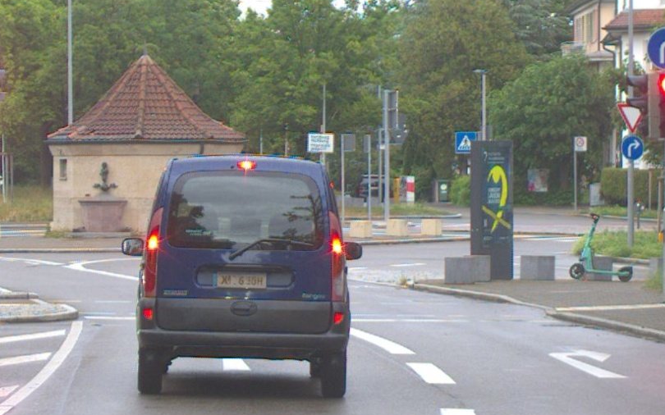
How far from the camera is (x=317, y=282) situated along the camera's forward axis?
20829 mm

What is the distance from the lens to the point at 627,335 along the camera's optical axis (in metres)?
31.2

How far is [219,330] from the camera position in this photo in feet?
68.1

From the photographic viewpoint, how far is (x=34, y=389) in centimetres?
2178

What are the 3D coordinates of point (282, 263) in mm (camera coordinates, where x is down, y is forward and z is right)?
(412, 20786, -372)

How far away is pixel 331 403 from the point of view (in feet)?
67.5

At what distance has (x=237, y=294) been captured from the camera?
68.1 ft

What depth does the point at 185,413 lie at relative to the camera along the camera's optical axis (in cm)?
1934

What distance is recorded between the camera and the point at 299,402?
20.8 m

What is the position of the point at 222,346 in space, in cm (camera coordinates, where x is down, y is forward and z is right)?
(102, 2081, -81)

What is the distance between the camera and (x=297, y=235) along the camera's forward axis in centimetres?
2083
